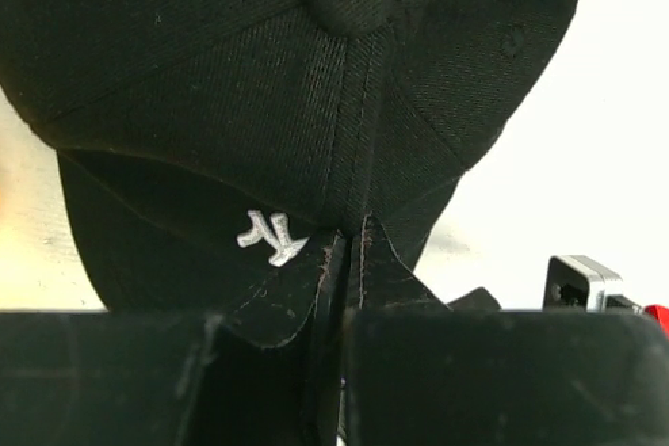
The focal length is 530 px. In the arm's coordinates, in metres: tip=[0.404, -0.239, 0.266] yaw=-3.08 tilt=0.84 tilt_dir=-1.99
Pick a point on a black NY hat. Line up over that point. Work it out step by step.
Black NY hat: pixel (290, 15)
Where the gripper would land: (205, 138)
Error right in the picture ≈ -0.018 m, after correcting for the viewing angle (in raw pixels, the point is right of the landing spot)
Error up in the picture ≈ 0.056 m
Picture right, in the arm's axes = (cos(yaw), sin(yaw)) = (cos(-3.08), sin(-3.08)) = (-0.998, -0.062)
Picture up, in the arm's axes = (-sin(yaw), cos(yaw)) = (0.062, -0.998)
Move = error right × picture right + error up × picture up = -0.018 × (-0.998, -0.062) + 0.056 × (0.062, -0.998) = (0.021, -0.055) m
Goal = tip + move = (0.404, -0.239) + (0.021, -0.055) = (0.425, -0.294) m
Length of the move = √(0.021² + (-0.055)²) = 0.059 m
Lined up before the move (within 0.02 m)? 0.059 ≥ 0.02, so no
